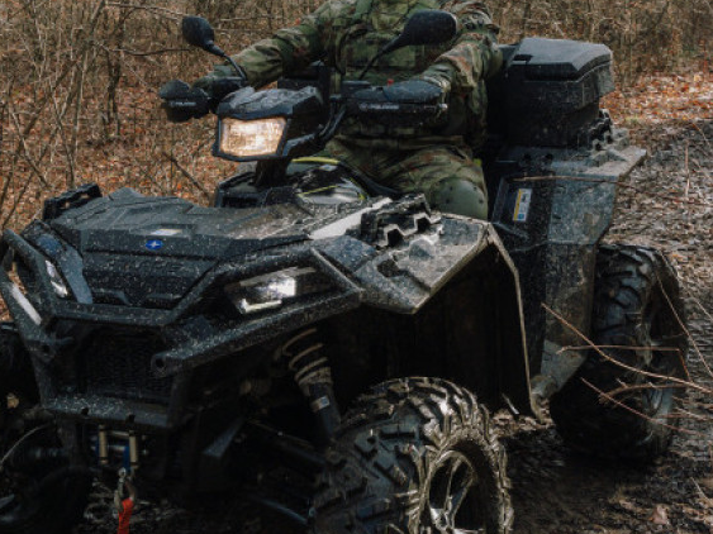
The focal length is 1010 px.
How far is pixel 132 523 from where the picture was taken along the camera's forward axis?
12.3 ft

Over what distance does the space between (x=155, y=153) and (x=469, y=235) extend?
208 inches

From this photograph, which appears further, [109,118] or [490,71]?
[109,118]

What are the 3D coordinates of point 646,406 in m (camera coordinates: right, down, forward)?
(1.15, 0.55, 4.02)

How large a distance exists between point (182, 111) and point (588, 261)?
158cm

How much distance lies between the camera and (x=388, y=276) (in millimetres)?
2613

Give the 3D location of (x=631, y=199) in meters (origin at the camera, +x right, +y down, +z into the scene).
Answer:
(2.21, -0.54, 8.03)

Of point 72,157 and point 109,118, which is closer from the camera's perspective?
point 72,157

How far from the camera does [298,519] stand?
9.13 feet

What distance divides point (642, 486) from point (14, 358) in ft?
7.70

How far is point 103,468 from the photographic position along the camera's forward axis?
106 inches

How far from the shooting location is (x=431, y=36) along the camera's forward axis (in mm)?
2888

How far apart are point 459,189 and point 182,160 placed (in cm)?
463

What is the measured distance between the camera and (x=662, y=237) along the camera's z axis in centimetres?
725

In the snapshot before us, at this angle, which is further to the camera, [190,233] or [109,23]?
[109,23]

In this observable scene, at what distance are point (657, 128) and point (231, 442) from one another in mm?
9520

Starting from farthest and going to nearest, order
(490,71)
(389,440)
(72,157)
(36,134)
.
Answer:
(36,134) > (72,157) > (490,71) > (389,440)

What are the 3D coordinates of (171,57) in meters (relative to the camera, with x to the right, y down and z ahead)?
(-1.64, -1.86, 8.95)

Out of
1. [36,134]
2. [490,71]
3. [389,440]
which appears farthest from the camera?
[36,134]

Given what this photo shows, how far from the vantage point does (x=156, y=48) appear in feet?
28.8

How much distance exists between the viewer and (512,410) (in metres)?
3.43

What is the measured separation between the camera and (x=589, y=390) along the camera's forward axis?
3.86 m

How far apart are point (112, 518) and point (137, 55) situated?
10.1 ft
